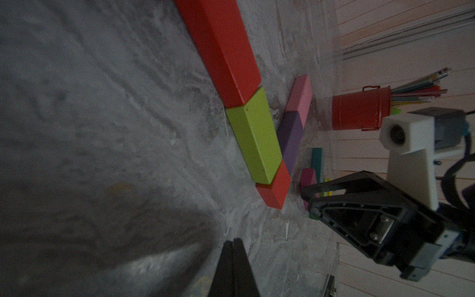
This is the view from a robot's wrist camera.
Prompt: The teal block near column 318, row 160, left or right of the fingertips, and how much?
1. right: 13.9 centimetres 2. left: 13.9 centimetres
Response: 1. right: 13.9 centimetres

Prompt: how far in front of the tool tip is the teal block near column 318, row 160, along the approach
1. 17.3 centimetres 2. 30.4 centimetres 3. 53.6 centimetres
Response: 1. 17.3 centimetres

